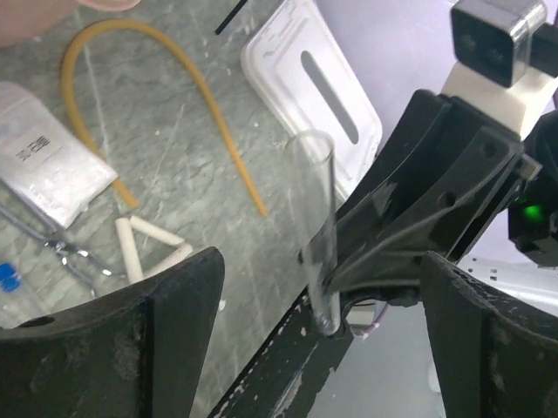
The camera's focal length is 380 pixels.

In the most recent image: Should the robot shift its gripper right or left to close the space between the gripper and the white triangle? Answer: Left.
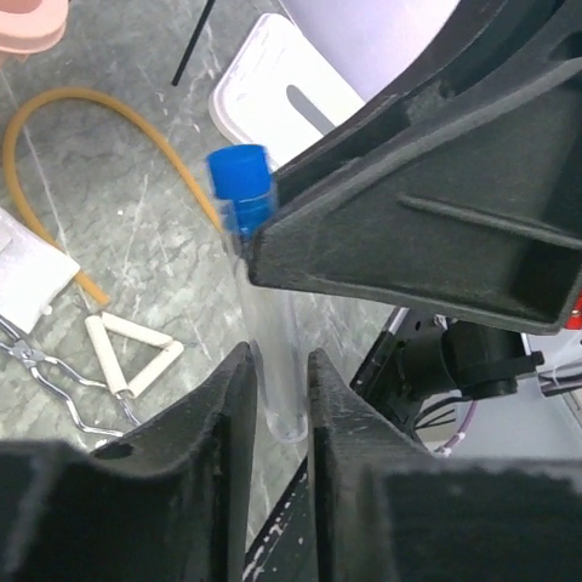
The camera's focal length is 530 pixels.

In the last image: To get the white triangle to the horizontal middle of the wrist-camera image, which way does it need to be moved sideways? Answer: Right.
